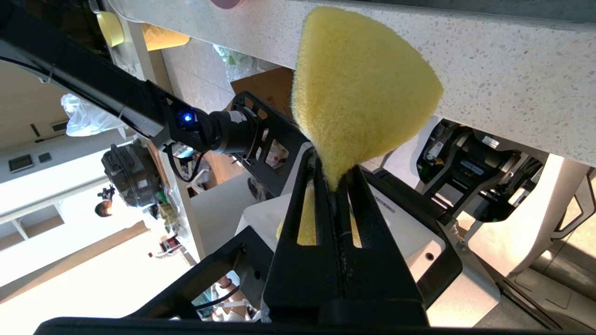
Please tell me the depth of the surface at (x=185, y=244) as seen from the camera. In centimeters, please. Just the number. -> 174.4
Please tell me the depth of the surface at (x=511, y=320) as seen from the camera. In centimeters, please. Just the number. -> 37.8
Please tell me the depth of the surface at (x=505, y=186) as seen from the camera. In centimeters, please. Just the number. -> 99.4
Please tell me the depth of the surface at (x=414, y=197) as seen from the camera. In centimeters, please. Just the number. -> 53.6
